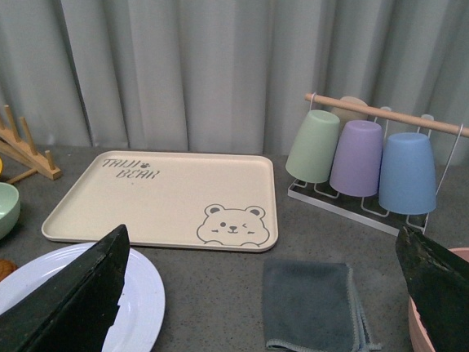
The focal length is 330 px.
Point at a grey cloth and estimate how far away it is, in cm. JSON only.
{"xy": [311, 305], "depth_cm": 40.0}
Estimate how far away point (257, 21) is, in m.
0.613
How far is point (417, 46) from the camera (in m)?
0.618
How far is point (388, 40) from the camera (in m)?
0.660
